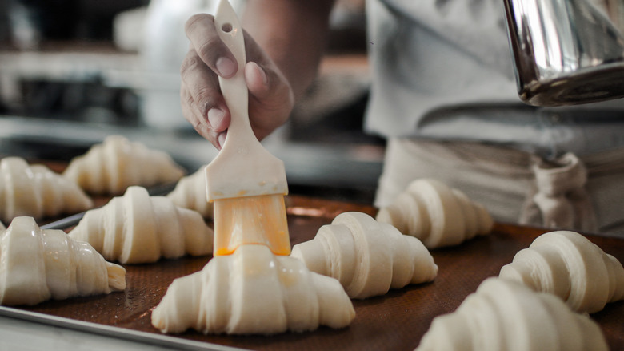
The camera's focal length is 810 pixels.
Prompt: longest dimension the unbaked croissant at <252, 297>
Give it in mm. Roughly is fine. Return JSON.
Response: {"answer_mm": 113}

Prompt: How far back from the lens is the brush bristles at <251, 223> (mm)? Roughly is fine. Return JSON.
Response: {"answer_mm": 552}

Prompt: wondering how long the brush bristles at <251, 223> is
Give it in mm. Roughly is fine. Return JSON.
Response: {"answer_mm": 50}

